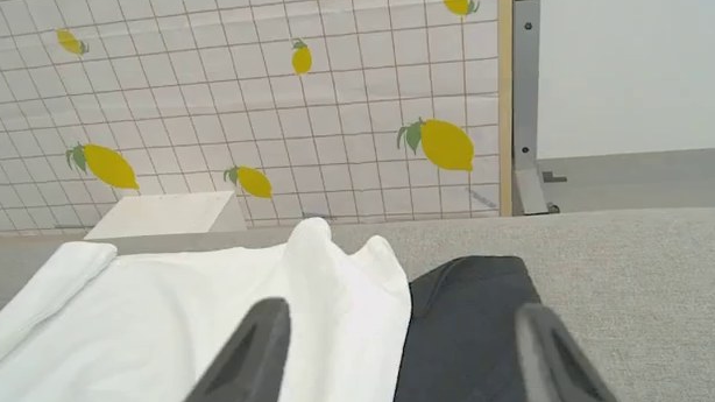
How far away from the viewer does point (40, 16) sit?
It's about 92.9 centimeters away.

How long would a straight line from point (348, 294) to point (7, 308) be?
About 25.4 centimeters, straight-line.

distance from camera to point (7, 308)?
40.1 centimeters.

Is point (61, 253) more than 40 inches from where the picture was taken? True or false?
false

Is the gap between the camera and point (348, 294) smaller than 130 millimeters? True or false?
false

